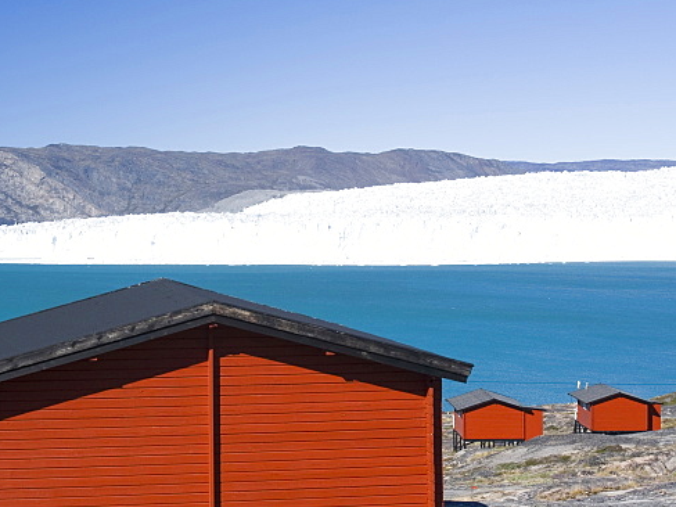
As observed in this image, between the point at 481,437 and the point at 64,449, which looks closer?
the point at 64,449

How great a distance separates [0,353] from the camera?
11.7 metres

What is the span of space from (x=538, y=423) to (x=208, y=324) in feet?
77.4

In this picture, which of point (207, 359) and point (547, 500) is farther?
point (547, 500)

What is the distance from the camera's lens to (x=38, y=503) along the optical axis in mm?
11471

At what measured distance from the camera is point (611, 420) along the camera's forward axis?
107 feet

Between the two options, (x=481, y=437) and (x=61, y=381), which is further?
(x=481, y=437)

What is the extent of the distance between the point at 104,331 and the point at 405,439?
372 cm

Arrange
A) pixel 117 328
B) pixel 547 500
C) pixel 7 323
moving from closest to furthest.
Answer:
1. pixel 117 328
2. pixel 7 323
3. pixel 547 500

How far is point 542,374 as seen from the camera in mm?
56420

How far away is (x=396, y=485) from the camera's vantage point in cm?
1233

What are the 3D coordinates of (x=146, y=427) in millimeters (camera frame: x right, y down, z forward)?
(-2176, 1975, 11677)

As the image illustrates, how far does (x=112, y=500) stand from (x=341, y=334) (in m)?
3.19

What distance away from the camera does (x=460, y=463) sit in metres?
30.2

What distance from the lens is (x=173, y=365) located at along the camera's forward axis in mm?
11753

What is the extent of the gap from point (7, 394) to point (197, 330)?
2.23 metres

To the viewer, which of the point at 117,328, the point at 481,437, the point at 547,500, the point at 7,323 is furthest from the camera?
the point at 481,437

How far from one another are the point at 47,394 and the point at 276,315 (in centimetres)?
275

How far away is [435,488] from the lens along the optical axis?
1243 centimetres

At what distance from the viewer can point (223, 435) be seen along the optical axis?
11876mm

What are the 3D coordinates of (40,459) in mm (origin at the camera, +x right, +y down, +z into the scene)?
(-3323, 2310, 11443)

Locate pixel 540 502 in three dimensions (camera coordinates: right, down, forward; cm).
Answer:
(372, 461, 1984)

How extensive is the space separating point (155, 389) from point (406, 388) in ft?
9.59
